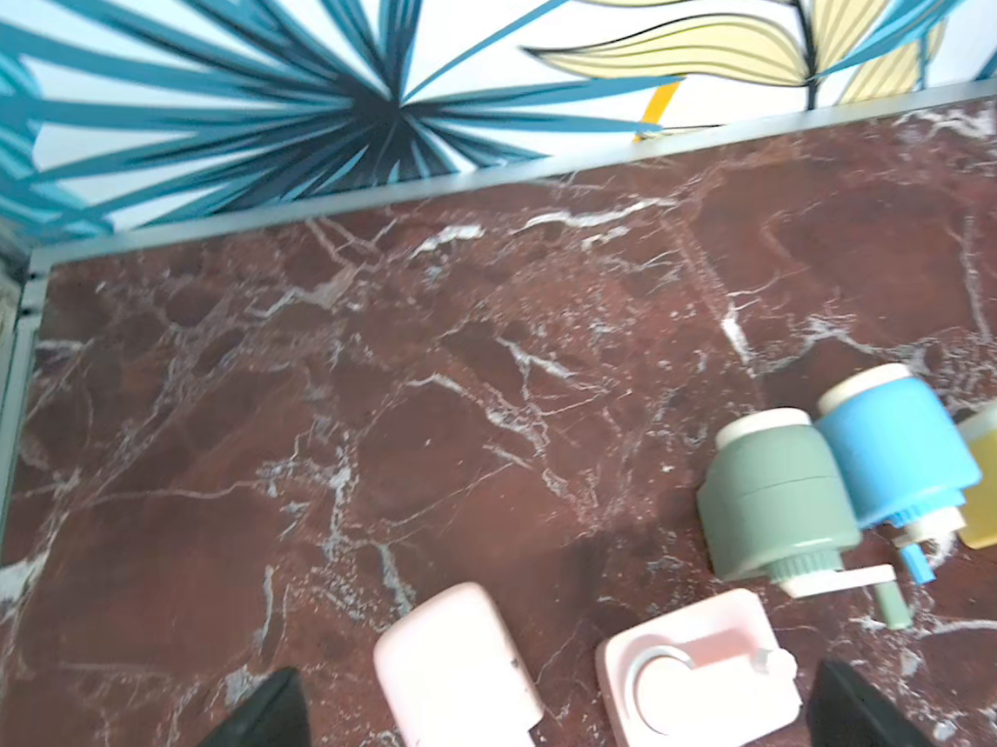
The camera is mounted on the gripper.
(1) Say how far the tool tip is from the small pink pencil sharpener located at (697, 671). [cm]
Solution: Roughly 18.0 cm.
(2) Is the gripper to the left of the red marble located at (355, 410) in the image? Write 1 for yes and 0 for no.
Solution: 0
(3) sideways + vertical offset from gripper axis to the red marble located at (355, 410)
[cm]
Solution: 13.2 cm to the left, 11.3 cm down.
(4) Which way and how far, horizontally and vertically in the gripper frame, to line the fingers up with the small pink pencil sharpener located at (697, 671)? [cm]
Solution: 5.8 cm to the right, 13.6 cm down.
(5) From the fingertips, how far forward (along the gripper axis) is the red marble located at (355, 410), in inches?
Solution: Roughly 10.2 in.
